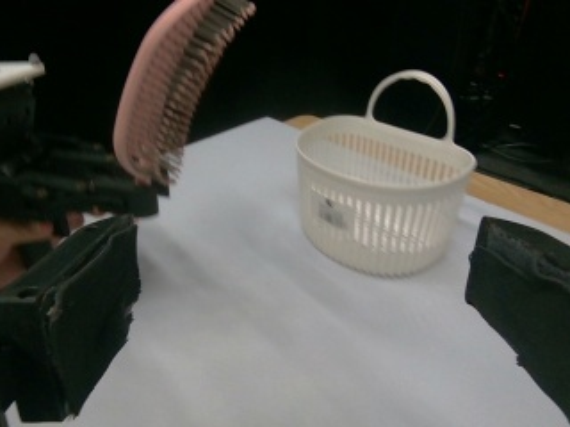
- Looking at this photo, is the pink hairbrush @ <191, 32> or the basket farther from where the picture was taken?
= basket
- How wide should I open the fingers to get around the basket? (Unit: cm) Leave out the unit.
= 15.4
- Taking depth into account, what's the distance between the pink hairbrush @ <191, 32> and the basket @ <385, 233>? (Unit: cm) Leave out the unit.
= 21.5
